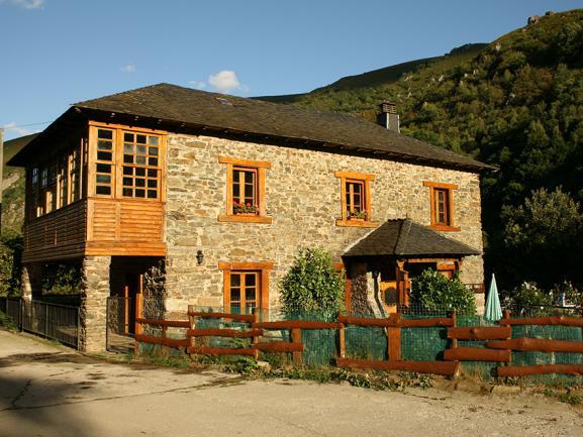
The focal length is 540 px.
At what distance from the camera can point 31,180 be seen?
61.7 feet

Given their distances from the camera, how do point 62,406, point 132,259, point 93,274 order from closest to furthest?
1. point 62,406
2. point 93,274
3. point 132,259

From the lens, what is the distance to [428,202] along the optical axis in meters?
19.0

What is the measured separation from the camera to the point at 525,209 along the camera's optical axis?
32888 mm

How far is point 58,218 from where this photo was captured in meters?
15.2

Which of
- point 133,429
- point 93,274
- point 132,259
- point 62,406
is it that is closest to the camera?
point 133,429

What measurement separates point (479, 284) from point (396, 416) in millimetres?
13294

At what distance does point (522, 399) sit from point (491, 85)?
54.6 metres

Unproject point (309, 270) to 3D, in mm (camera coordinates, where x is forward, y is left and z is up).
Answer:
(15718, -532, -1534)

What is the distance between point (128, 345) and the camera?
13978 mm

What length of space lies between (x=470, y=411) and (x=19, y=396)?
6.67 metres

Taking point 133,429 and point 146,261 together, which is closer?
point 133,429

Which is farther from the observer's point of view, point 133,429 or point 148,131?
point 148,131

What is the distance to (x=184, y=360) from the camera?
11.2 metres

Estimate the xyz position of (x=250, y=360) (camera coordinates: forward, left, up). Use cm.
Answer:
(1000, 77, -264)

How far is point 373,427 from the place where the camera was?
21.5 ft

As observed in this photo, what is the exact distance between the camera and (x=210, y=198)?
14571mm

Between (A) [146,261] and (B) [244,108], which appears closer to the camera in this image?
(A) [146,261]

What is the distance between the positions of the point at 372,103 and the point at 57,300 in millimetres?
55088

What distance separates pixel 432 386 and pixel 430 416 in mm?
1615

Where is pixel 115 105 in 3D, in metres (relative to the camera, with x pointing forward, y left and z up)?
(13.47, 4.36, 2.81)

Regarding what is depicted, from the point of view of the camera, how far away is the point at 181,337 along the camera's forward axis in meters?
13.0

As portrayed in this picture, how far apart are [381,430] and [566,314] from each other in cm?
930
